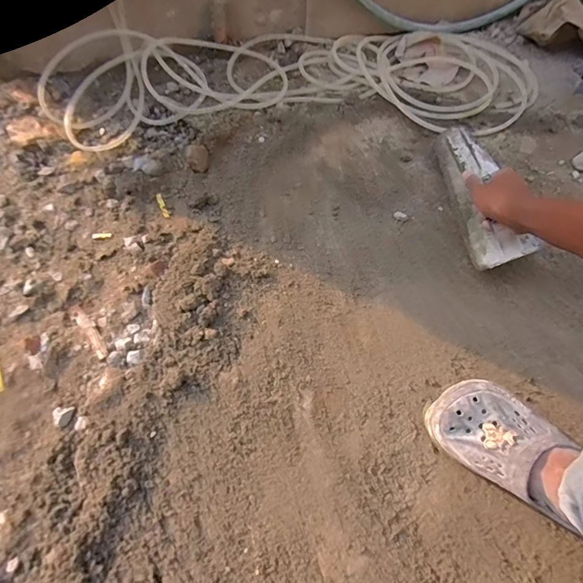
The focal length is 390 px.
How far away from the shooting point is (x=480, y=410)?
489mm

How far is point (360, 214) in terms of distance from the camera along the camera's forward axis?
698mm

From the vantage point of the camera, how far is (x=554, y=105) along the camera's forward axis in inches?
31.74

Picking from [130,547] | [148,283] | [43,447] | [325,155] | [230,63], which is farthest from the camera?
[230,63]

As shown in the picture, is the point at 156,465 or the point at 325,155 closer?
the point at 156,465

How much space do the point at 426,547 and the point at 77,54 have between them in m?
1.102

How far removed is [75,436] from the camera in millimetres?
527

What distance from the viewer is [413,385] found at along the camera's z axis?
1.838ft

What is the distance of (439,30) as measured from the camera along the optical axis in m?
0.883

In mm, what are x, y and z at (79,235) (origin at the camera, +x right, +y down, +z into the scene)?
(-379, -100, 695)

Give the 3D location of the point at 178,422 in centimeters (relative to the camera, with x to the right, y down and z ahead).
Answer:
(-15.7, 18.2, 53.8)

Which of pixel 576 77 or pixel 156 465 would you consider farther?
pixel 576 77

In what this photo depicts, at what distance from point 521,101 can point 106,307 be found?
89.6 cm

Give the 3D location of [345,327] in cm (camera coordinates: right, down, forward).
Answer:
(8.4, 5.6, 60.2)

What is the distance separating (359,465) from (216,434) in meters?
0.195

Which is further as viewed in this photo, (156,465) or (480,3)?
(480,3)

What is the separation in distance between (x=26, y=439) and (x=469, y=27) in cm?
117.1

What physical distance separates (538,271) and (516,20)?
0.660 meters

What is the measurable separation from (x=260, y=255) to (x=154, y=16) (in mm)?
588

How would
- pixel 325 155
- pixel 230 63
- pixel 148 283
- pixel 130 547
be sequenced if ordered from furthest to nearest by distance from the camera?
pixel 230 63 → pixel 325 155 → pixel 148 283 → pixel 130 547

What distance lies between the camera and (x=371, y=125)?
80.7 cm

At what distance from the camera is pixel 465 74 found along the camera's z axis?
2.803ft

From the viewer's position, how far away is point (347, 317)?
60.9 cm
